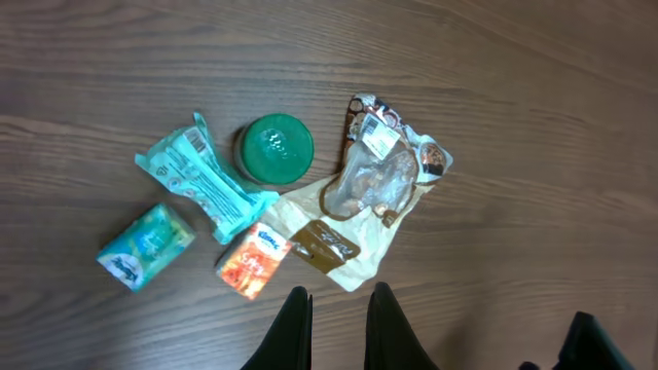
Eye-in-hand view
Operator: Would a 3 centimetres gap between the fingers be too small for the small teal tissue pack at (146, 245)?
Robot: yes
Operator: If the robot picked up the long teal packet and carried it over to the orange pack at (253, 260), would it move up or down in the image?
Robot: down
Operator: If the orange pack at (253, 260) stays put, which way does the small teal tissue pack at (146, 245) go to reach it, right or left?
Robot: right
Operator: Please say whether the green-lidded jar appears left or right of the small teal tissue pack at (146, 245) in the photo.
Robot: right
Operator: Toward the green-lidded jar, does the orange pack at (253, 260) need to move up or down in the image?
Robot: up
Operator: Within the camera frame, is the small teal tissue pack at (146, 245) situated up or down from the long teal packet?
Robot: down
